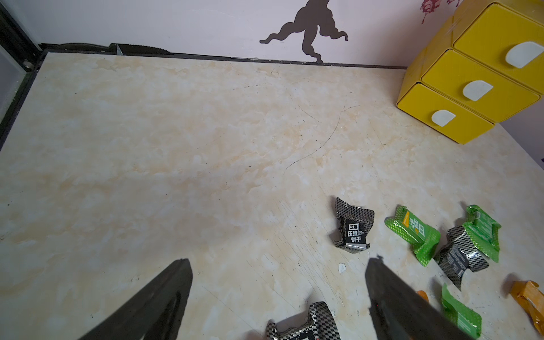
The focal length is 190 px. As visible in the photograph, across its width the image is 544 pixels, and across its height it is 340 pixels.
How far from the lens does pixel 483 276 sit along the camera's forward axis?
0.319 meters

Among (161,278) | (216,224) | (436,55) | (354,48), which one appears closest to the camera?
(161,278)

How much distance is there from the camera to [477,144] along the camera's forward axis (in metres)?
0.498

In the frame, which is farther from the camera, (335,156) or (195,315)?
(335,156)

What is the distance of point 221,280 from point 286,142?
0.231 meters

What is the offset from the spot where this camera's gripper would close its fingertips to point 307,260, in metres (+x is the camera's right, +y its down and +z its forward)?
(0.048, 0.081, 0.175)

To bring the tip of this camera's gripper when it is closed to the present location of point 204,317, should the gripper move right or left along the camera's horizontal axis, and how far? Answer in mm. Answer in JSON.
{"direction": "left", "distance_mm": 80}

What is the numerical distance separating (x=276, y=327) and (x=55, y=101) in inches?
17.89

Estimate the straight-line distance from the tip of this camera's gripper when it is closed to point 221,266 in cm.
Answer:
18.0

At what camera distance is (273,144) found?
0.354 meters

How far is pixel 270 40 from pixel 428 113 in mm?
425

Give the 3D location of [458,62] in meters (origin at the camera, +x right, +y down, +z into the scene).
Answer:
(0.364, -0.185, 0.374)

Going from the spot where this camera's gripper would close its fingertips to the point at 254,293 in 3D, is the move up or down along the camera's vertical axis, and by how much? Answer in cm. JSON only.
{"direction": "down", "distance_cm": 10.3}

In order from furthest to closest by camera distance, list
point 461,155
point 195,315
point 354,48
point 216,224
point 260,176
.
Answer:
point 354,48, point 461,155, point 260,176, point 216,224, point 195,315

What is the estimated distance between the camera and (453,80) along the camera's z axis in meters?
0.398

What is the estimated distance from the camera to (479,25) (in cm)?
32.4

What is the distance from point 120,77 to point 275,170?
1.091ft

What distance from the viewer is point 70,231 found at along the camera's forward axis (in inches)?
9.00

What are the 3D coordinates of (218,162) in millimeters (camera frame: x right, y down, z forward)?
(-92, 0, 314)

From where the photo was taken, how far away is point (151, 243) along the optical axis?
0.239 meters

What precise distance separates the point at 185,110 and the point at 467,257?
53.3 cm

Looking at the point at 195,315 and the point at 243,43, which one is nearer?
the point at 195,315

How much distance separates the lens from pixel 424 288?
0.944ft

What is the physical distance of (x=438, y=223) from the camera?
0.350m

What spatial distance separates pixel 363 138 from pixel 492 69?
24.8 centimetres

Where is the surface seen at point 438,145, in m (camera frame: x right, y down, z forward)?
(0.397, -0.038, 0.460)

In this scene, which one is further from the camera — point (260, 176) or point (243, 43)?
point (243, 43)
